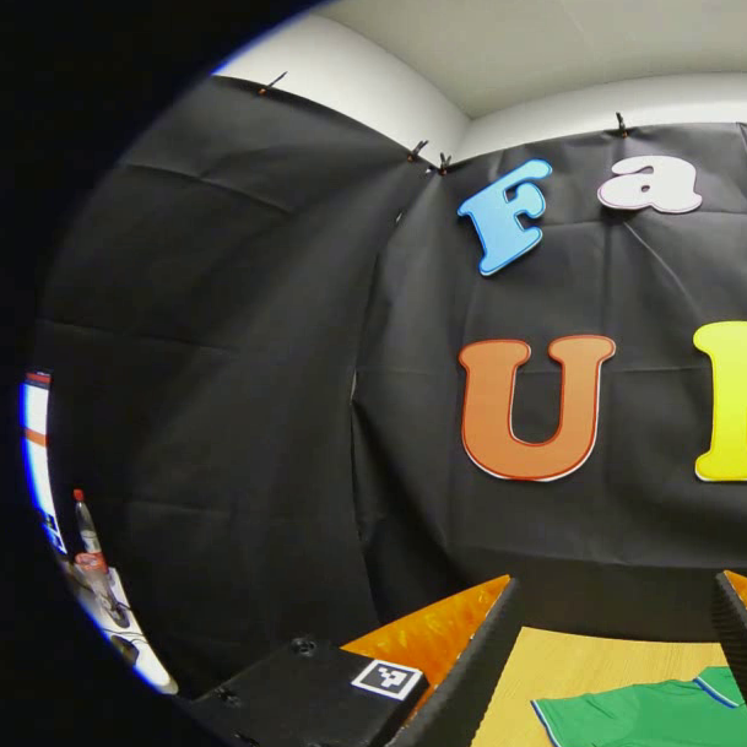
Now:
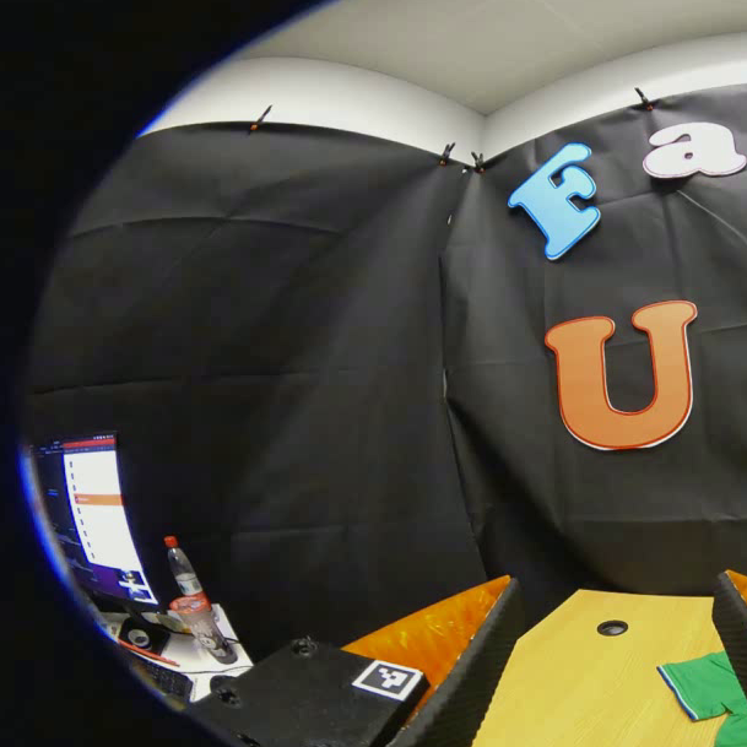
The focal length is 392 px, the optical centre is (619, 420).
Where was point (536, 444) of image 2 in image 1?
[434, 461]
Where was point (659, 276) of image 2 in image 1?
[585, 308]
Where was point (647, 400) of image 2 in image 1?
[549, 433]
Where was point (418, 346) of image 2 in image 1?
[336, 343]
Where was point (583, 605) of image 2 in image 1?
hidden
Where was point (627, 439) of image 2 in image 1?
[524, 470]
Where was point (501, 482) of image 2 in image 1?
[392, 496]
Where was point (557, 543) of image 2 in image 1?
[442, 565]
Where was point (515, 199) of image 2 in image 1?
[465, 208]
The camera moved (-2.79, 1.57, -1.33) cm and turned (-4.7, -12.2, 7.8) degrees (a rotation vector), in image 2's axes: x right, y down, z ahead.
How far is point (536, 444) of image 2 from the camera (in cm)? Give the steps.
In image 1: (434, 461)
Lens distortion: too large to triangulate
Depth by eye ~ 74.7 cm
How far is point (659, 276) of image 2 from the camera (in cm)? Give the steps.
In image 1: (585, 308)
Lens distortion: too large to triangulate
Depth by eye ~ 70.8 cm
